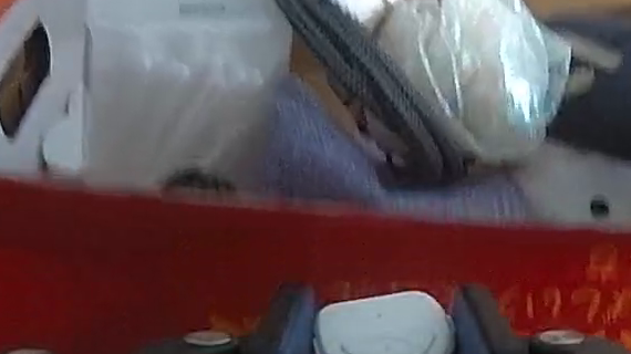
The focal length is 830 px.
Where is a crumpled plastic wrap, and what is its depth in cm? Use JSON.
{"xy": [487, 54], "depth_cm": 25.3}
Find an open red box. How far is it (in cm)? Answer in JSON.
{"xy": [127, 264], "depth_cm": 18.7}
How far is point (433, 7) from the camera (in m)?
0.26
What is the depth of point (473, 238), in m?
0.19
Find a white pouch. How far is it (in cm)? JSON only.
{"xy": [183, 82], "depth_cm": 24.6}
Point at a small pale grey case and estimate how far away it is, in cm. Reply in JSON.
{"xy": [384, 350], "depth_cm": 12.1}
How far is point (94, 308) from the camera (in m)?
0.19
